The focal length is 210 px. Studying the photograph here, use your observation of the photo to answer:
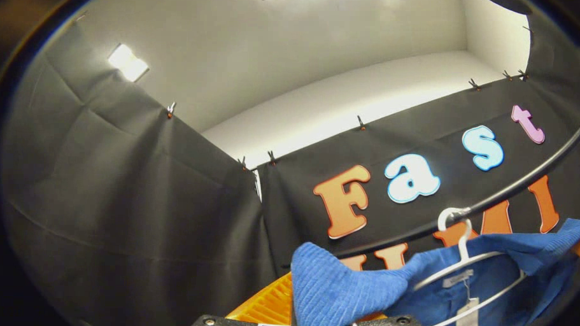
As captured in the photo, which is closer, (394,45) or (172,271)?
(172,271)

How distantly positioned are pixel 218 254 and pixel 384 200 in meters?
0.678

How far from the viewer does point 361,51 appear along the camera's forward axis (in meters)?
1.804

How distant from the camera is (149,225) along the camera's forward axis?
0.438 metres

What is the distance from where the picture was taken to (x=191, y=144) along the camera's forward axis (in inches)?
30.93

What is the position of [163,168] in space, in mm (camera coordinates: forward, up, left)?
(590, -15, 427)

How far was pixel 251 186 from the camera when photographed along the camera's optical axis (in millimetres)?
1087

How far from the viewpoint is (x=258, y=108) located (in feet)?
7.698

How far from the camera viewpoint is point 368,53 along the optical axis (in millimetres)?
1832

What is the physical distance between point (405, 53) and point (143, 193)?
8.912 ft

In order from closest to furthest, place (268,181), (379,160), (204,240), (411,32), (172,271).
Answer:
(172,271) < (204,240) < (379,160) < (268,181) < (411,32)

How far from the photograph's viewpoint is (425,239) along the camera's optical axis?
58.2 cm

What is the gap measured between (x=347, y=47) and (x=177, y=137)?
192.2 centimetres

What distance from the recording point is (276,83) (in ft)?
6.982

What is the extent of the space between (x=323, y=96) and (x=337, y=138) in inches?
44.12

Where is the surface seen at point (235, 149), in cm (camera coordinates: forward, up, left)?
(212.0, 16.8, 58.0)
